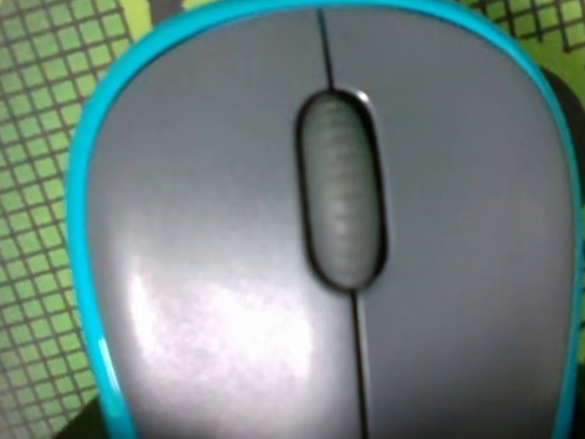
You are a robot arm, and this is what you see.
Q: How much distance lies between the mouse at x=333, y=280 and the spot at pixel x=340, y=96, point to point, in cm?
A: 1.9 centimeters.
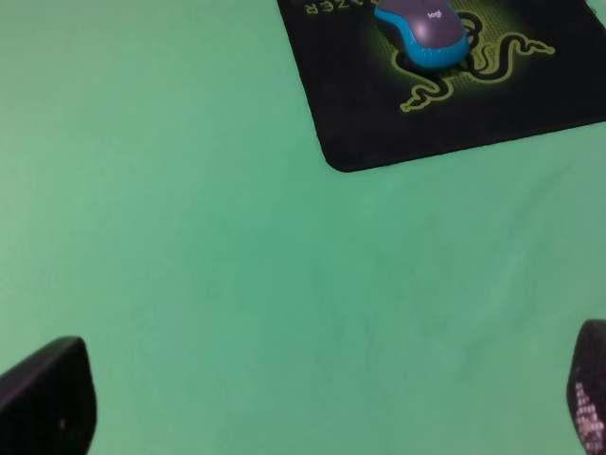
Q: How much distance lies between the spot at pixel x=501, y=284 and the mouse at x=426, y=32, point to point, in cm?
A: 22.0 centimeters.
